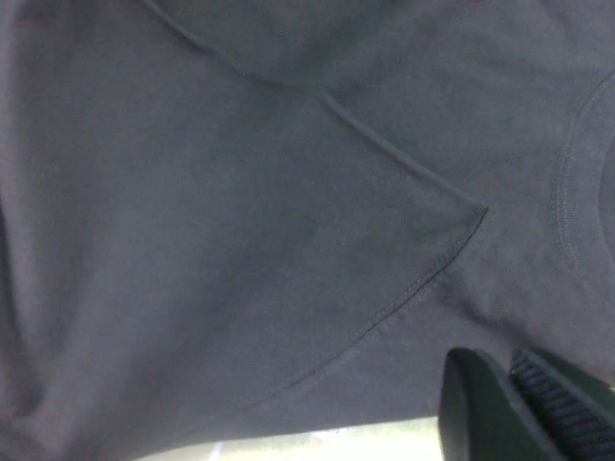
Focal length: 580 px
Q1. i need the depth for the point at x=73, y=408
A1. It's roughly 0.225 m from the lens.

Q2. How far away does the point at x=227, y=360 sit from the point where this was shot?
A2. Its depth is about 0.243 m.

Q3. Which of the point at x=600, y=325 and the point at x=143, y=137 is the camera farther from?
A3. My answer is the point at x=600, y=325.

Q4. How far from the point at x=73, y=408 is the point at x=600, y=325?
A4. approx 0.244 m

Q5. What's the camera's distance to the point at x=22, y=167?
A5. Looks like 0.233 m.

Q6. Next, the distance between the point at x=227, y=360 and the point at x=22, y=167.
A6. Best guess: 0.115 m.

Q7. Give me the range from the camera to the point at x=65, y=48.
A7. Roughly 0.245 m.

